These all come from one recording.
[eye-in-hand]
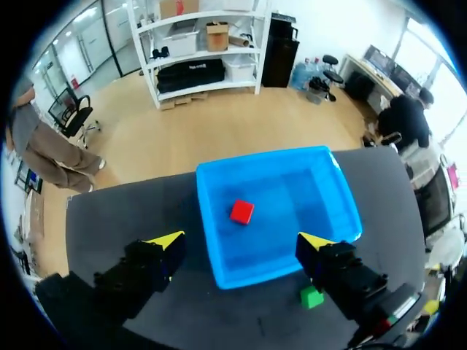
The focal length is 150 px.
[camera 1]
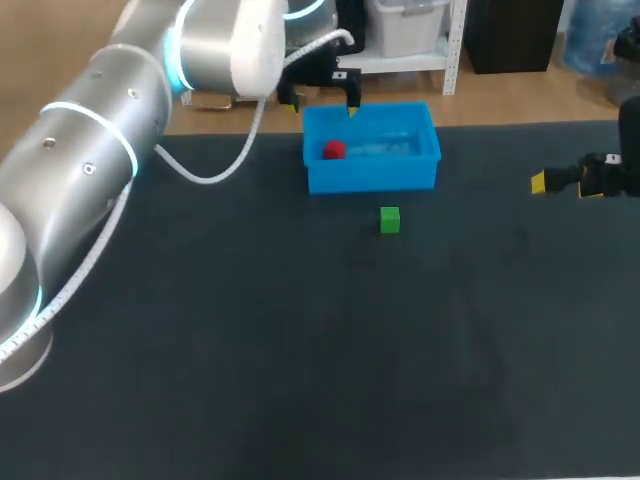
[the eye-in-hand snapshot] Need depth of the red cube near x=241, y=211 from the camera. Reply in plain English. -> The depth of the red cube near x=241, y=211 is 0.221 m.
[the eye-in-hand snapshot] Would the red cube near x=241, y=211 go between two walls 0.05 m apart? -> yep
